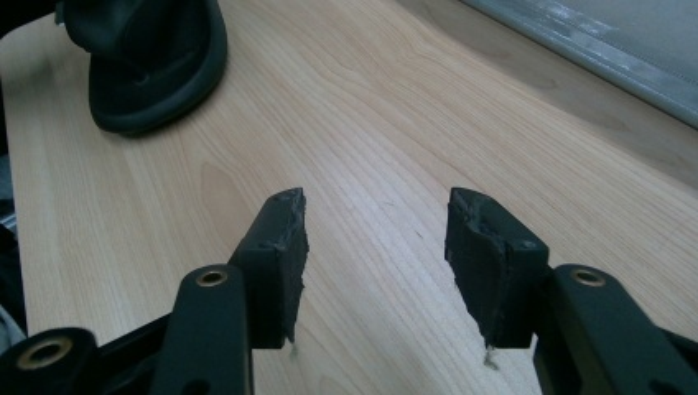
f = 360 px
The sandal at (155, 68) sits 266 mm from the camera.
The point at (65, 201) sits 244 mm from the camera.
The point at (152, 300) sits 197 mm from the camera.
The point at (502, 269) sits 74 mm from the camera.
